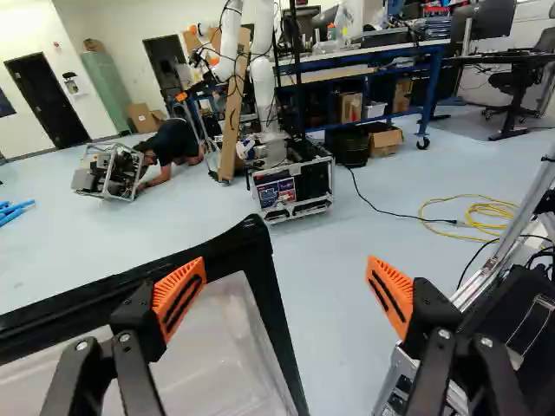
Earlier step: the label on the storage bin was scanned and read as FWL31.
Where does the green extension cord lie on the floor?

The coiled cord on the floor is yellow, not green, and it lies on the right side of the photo.

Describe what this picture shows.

A gripper with two orange-tipped fingers is held over a clear plastic bin with a black rim in a workshop, where a person is down on the floor near some equipment, with a white robot arm and a cluttered blue-framed workbench behind.

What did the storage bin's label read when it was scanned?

The storage bin's label read FWL31.

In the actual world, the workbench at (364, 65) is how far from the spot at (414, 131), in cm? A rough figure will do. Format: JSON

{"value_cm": 155}

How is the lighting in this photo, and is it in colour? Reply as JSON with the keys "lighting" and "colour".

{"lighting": "bright", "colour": true}

